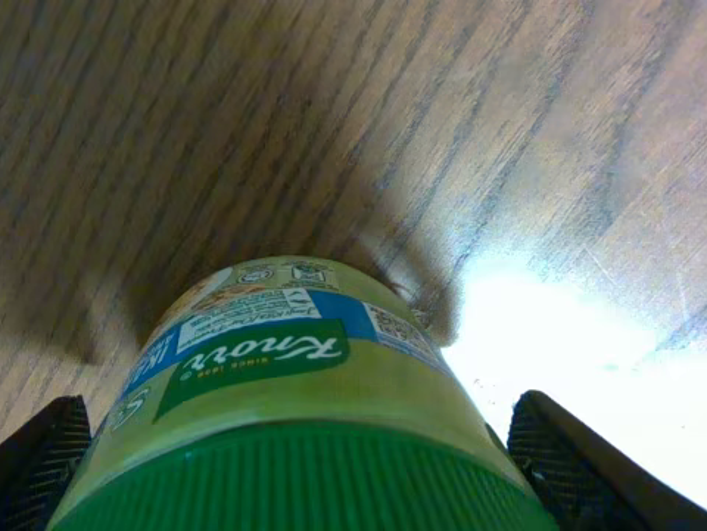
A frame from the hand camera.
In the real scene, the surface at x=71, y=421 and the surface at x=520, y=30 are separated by 0.114 m, point to point.
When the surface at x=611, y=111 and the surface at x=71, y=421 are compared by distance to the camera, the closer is the surface at x=71, y=421.
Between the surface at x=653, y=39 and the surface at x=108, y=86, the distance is 0.109 m.
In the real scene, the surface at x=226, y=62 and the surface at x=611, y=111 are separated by 0.080 m, point to point.
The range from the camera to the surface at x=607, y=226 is 0.112 m.
